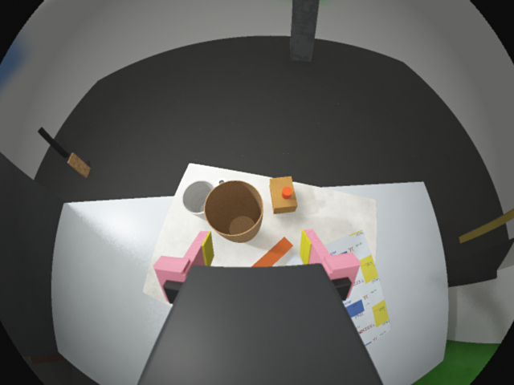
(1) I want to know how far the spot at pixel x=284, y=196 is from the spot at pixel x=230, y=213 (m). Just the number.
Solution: 0.126
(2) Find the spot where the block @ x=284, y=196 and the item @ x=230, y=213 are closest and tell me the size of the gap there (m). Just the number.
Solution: 0.041
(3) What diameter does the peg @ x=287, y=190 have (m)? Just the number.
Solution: 0.022
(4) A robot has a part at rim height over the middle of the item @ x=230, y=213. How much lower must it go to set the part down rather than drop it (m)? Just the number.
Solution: 0.139
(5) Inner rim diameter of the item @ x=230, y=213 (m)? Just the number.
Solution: 0.093
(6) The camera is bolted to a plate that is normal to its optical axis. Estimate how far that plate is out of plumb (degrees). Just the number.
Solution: 64
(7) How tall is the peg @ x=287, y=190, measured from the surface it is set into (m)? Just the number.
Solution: 0.021
